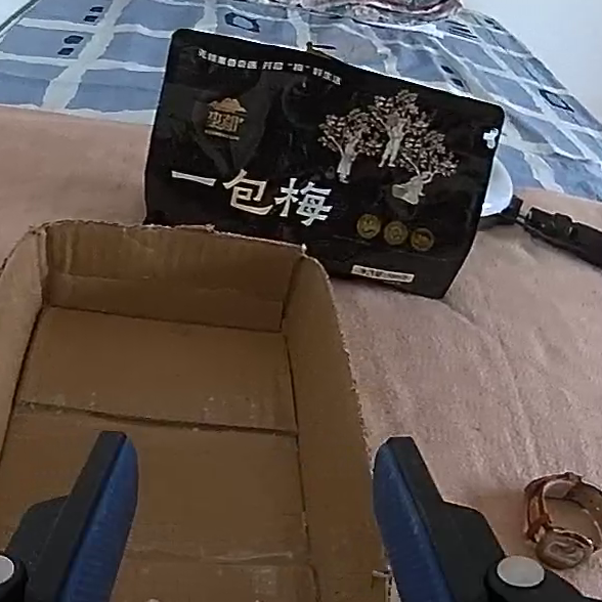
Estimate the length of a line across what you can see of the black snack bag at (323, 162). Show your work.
True size ~ 23.5 cm
Opposite edges: (155, 114), (480, 207)
Size in pixels = sqrt((480 - 155)**2 + (207 - 114)**2) = 338 px
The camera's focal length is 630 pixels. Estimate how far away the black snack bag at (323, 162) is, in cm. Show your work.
Distance from the camera = focal length * true size / size in pixels = 630 * 23.5 / 338 = 43.8 cm
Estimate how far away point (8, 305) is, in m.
0.317
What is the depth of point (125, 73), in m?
0.710
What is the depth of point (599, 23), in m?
1.532
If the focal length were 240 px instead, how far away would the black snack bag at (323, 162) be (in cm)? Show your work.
Distance from the camera = focal length * true size / size in pixels = 240 * 23.5 / 338 = 16.7 cm
